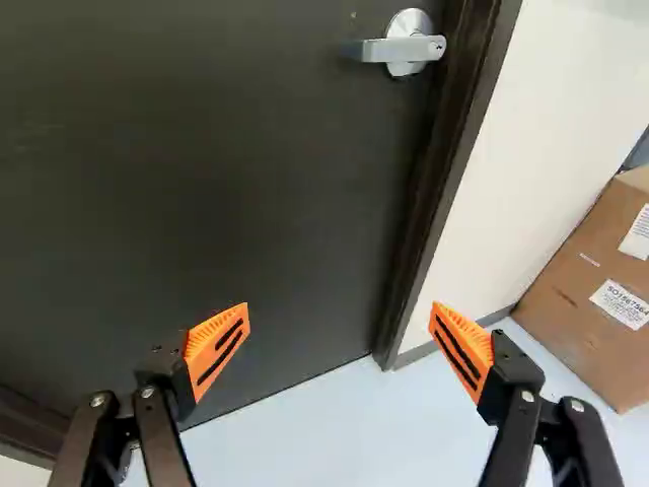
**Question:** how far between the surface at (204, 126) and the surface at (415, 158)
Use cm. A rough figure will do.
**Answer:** 39

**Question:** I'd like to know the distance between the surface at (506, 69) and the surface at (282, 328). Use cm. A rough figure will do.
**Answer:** 71

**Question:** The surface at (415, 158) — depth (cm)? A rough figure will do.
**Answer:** 50

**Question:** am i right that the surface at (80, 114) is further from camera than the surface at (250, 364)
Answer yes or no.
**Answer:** No.

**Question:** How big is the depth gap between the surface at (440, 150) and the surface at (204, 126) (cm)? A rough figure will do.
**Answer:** 11

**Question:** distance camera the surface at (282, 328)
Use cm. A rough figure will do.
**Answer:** 67

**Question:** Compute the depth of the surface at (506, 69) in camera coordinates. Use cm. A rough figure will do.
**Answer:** 37

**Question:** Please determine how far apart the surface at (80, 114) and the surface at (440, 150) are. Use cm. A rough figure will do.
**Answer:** 53

